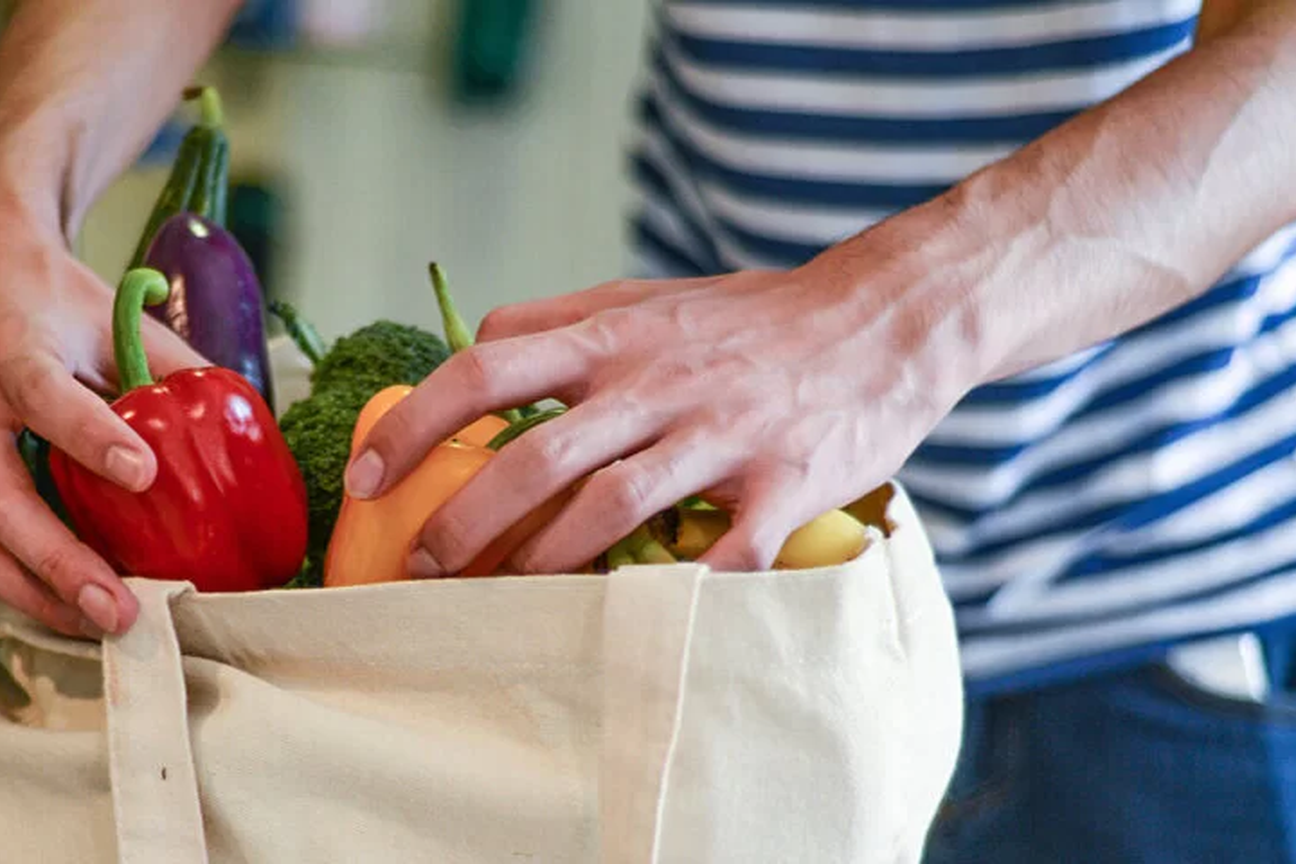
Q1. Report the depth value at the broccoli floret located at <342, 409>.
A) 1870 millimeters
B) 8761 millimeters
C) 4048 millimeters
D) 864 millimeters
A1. D

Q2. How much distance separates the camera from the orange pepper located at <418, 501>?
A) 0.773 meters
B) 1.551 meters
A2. A

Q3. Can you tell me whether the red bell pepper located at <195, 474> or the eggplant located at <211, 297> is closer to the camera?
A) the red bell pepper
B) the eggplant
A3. A

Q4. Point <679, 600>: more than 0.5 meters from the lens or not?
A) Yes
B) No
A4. A

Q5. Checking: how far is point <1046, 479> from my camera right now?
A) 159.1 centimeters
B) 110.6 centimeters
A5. B

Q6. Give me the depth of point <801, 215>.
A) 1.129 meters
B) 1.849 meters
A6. A

